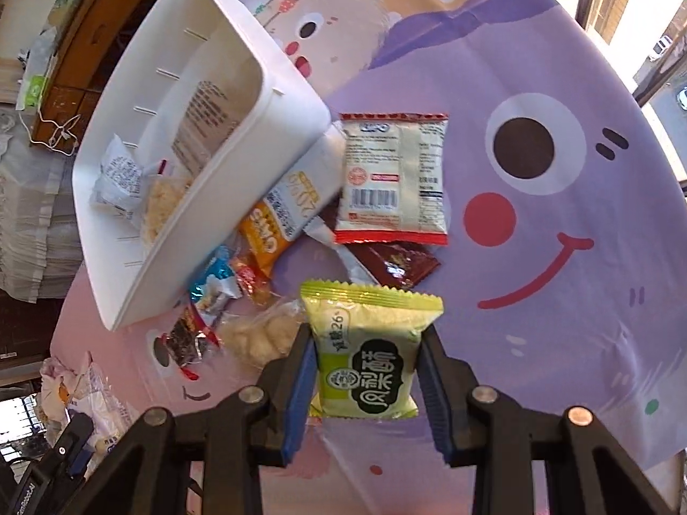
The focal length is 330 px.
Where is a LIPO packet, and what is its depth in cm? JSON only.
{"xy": [393, 154], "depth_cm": 19.3}
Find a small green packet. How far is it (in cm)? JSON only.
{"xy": [366, 328], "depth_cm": 10.7}
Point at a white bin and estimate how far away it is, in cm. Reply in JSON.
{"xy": [155, 80], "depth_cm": 29.4}
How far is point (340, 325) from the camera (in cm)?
10.8
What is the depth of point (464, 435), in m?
0.065
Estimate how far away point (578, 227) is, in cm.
17.0
